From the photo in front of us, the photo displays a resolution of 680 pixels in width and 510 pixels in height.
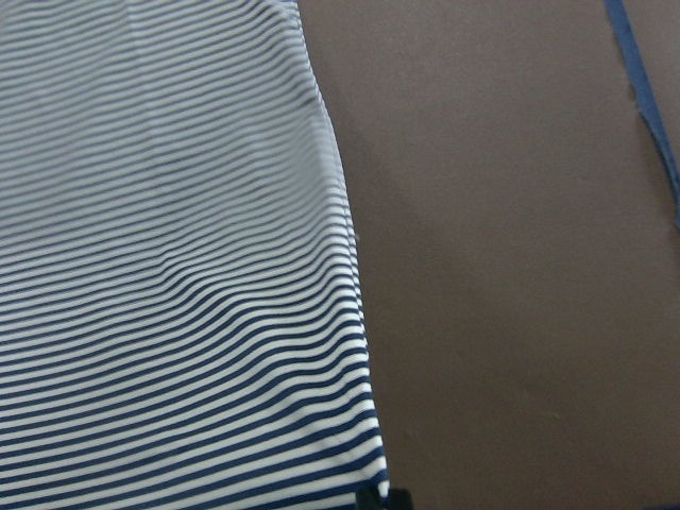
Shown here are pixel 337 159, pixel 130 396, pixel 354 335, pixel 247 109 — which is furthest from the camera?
pixel 247 109

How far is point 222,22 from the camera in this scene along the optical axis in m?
0.320

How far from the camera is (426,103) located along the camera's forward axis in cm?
30.0

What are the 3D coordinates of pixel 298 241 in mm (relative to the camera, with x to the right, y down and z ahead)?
(-24, -7, 274)

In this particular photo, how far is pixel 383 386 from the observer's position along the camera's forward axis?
0.909ft

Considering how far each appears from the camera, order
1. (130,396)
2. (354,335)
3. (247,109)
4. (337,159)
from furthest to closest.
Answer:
(247,109) > (337,159) > (130,396) > (354,335)

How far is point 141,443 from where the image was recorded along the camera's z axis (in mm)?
238

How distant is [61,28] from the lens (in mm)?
325

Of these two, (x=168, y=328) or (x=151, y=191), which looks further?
(x=151, y=191)

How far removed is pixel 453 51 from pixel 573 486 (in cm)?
25.6

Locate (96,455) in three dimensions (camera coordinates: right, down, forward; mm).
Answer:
(-120, 99, 240)

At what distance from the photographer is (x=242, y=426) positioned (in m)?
0.228

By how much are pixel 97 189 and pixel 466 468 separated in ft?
0.888

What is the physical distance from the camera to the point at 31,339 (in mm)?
275

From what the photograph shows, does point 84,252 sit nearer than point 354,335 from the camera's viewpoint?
No

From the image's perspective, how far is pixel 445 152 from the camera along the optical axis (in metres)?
0.294

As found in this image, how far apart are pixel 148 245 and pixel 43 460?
4.86 inches

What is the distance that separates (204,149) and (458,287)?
0.175m

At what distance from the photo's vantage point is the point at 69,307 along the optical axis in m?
0.282

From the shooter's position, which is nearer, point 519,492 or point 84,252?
point 519,492

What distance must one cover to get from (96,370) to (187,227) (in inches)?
3.66

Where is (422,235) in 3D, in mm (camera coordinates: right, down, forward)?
(47, -11, 288)

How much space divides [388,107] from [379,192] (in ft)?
0.178
